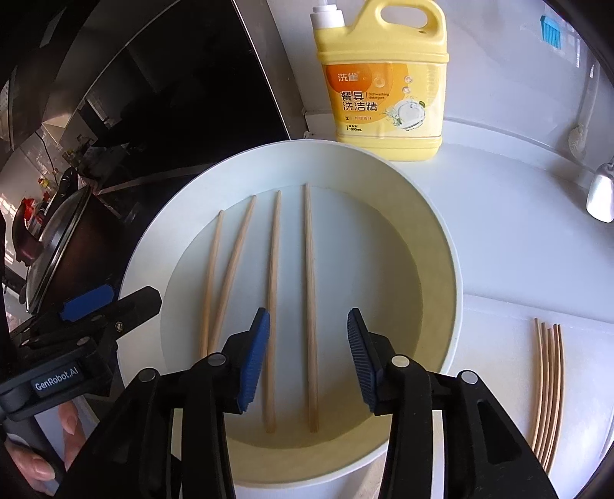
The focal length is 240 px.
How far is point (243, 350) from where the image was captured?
8.5 centimetres

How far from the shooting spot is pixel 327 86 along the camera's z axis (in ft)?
0.679

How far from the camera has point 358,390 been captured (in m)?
0.152

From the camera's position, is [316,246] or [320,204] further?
[320,204]

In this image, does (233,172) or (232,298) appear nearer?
(232,298)

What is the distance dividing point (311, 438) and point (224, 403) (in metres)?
0.117

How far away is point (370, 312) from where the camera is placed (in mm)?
178

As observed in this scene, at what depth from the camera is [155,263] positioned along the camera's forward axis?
0.740 ft

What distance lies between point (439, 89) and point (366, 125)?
0.327 ft

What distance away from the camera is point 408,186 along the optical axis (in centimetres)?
15.9

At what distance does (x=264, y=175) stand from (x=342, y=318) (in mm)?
175

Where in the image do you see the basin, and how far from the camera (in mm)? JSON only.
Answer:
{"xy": [429, 214], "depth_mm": 145}

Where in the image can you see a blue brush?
(552,30)

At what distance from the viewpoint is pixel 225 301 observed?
8.21 inches

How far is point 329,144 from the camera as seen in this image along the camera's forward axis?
0.199 meters

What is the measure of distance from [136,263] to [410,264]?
0.269 metres

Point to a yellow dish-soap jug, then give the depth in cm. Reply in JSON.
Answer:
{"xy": [383, 77], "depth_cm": 17.4}

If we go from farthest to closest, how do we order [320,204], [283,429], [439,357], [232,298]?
[320,204]
[232,298]
[283,429]
[439,357]

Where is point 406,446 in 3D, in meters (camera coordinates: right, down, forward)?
(0.025, 0.046, 0.042)

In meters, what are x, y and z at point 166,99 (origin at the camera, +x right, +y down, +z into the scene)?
(-0.221, -0.253, 0.253)
